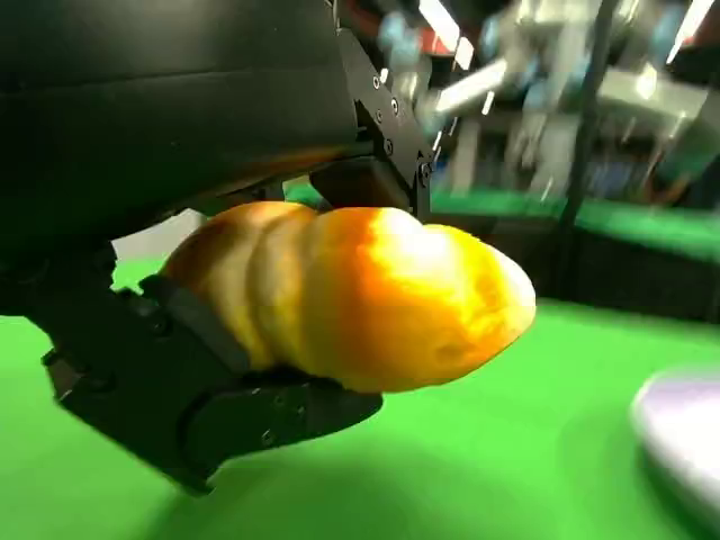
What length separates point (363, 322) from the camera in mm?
92

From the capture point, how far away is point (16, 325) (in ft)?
0.992

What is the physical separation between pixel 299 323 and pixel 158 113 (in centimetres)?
4.9

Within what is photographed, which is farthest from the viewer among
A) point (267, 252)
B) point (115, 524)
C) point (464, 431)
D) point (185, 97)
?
point (464, 431)

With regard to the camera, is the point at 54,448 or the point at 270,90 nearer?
the point at 270,90

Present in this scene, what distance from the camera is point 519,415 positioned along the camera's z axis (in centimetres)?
22.5

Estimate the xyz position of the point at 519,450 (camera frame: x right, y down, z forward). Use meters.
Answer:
(0.067, 0.078, 0.192)

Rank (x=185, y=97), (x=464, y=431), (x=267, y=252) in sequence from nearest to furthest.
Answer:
(x=185, y=97), (x=267, y=252), (x=464, y=431)

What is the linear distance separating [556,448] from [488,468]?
0.039m

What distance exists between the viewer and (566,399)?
24.6cm

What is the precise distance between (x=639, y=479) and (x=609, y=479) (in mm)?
13

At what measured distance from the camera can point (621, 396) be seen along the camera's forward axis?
255 mm

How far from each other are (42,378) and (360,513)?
0.187m

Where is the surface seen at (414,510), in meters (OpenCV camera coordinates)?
(0.017, 0.082, 0.151)

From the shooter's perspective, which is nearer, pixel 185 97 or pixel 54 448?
pixel 185 97

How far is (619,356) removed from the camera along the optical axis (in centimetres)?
32.8

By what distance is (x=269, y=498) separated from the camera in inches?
5.95

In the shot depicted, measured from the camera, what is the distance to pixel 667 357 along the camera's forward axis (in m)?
0.332

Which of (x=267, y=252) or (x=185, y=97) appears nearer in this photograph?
(x=185, y=97)

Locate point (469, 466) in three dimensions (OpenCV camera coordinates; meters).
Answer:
(0.042, 0.079, 0.178)

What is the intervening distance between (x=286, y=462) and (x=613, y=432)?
0.156 meters

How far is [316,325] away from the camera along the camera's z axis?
0.094 meters

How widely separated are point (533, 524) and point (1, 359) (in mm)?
282
